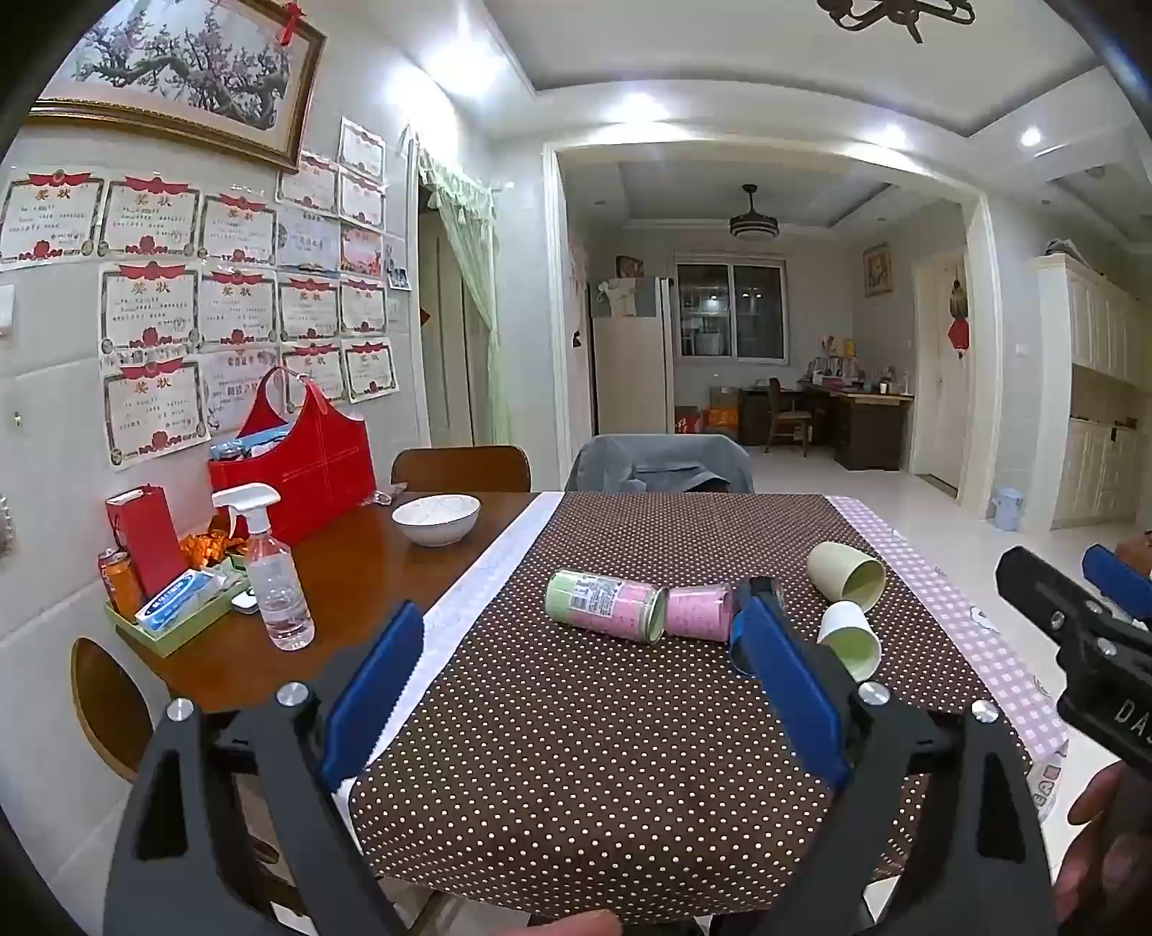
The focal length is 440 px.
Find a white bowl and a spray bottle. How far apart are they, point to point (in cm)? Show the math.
White bowl: pixel (425, 528), depth ≈ 73.4 cm
Spray bottle: pixel (273, 577), depth ≈ 43.8 cm
Gap across the image ≈ 11.2 cm
Depth gap = 73.4 - 43.8 = 29.6 cm
Distance = √(gap across the image² + depth gap²) = √(11.2² + 29.6²) = 31.6 cm
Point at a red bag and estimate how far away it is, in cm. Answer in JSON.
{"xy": [322, 472], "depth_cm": 87.4}
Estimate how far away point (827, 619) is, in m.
0.401
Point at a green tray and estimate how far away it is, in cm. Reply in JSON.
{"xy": [222, 605], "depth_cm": 50.5}
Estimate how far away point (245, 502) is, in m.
0.408
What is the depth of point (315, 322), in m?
1.055
